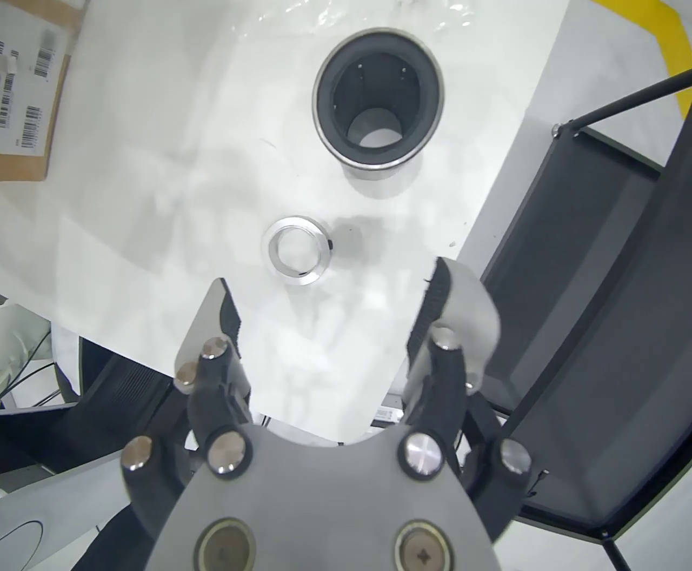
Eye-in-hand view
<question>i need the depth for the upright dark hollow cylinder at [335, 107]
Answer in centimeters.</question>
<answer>It's 10.6 cm away.</answer>
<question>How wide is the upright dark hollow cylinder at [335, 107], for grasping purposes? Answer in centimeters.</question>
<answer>roughly 4.9 cm</answer>
